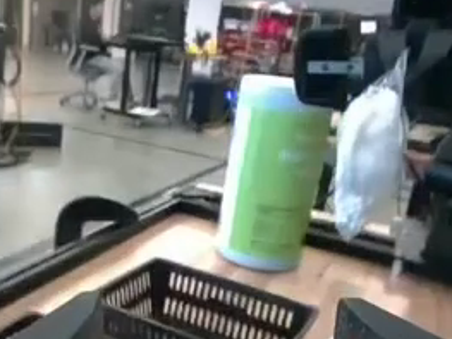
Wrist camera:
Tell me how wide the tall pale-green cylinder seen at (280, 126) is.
10.2 centimetres.

